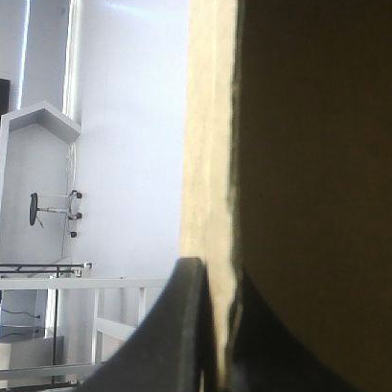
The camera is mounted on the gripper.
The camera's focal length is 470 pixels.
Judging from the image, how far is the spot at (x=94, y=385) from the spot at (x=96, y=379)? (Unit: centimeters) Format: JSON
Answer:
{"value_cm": 0.2}
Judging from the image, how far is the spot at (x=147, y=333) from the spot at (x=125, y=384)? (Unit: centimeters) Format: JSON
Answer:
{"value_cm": 1.5}
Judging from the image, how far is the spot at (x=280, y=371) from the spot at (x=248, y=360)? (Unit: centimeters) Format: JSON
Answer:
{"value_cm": 0.5}
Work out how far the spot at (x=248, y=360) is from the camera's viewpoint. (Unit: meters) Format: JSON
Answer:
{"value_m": 0.075}
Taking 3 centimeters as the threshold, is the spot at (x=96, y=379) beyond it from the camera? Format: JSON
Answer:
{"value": true}
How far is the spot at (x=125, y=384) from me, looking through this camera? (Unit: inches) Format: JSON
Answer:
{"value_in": 2.7}
